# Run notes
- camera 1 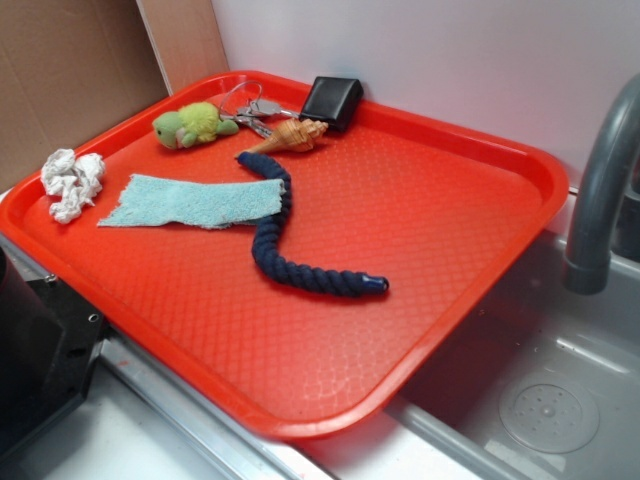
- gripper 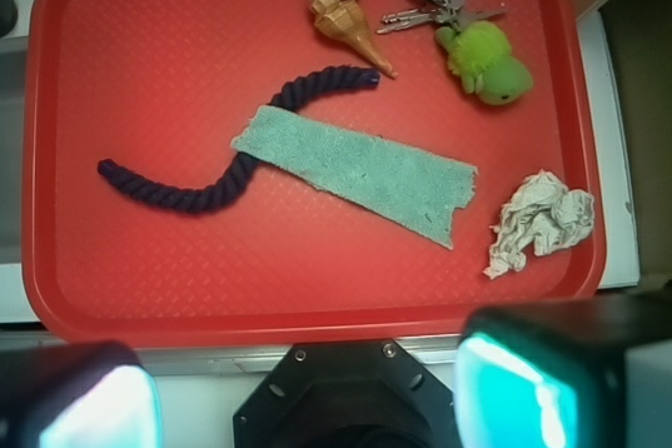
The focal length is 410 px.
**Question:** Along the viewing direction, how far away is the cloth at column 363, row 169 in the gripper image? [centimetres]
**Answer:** 29.0

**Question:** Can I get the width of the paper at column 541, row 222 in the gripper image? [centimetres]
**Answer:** 6.6

